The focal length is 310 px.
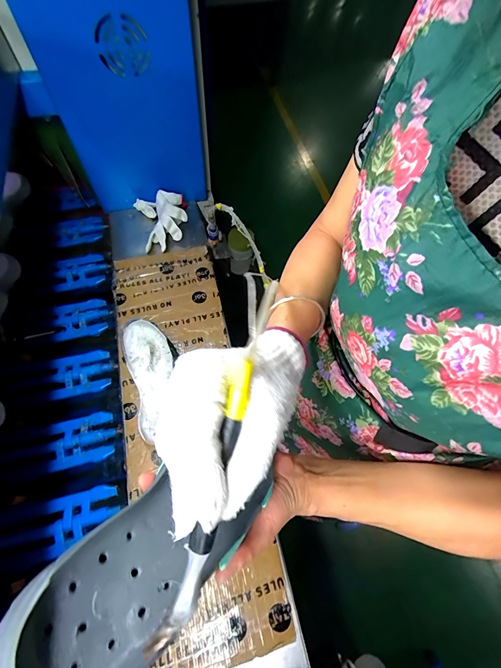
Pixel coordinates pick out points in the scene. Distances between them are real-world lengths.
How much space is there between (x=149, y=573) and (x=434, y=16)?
36.4cm

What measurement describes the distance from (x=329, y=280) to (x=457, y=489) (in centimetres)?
23.5

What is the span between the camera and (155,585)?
20.9 cm

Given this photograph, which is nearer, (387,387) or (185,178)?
(387,387)

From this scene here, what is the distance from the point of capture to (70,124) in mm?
714

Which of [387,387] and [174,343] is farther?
[174,343]

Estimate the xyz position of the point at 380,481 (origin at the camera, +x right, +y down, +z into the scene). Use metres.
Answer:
(0.127, 0.145, 0.308)

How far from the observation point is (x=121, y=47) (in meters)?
0.549

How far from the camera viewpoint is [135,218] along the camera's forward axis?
867 mm

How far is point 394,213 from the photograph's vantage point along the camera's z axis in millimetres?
189

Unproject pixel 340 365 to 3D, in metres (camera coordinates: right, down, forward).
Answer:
(0.103, 0.037, 0.359)

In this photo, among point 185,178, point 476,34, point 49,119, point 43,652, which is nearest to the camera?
point 476,34

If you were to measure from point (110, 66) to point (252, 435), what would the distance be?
72.2cm

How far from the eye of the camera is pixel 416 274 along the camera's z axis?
179 millimetres

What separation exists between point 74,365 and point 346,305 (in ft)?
2.107

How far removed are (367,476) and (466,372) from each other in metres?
0.181

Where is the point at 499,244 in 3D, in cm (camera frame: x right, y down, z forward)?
(13.3, -4.8, 16.8)

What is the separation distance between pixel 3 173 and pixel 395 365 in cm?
85.2

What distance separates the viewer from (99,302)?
2.515ft

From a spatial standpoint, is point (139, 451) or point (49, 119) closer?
point (139, 451)

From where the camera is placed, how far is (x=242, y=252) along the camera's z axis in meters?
0.902

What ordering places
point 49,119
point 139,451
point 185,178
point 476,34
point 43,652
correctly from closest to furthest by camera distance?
1. point 476,34
2. point 43,652
3. point 139,451
4. point 49,119
5. point 185,178

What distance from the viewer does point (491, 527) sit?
0.270 metres
